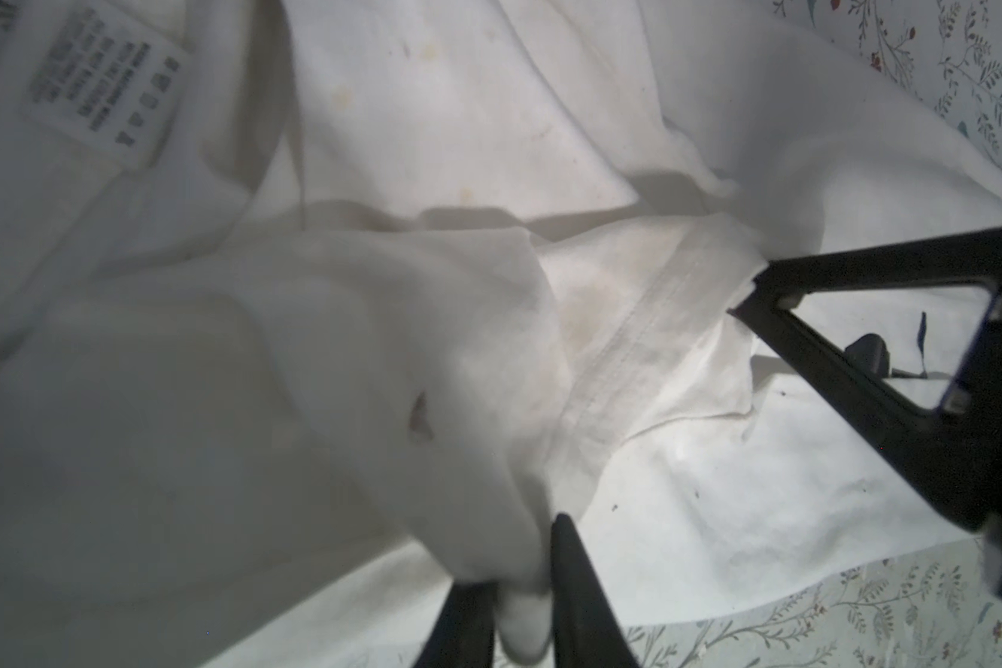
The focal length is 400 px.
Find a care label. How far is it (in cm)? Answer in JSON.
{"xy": [102, 75], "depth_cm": 9.4}
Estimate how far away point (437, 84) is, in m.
0.100
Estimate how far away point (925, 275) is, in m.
0.099
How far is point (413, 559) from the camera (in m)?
0.107
